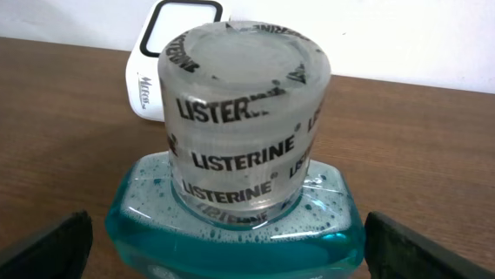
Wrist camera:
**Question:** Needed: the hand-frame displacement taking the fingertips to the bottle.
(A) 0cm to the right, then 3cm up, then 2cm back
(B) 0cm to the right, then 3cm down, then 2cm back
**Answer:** A

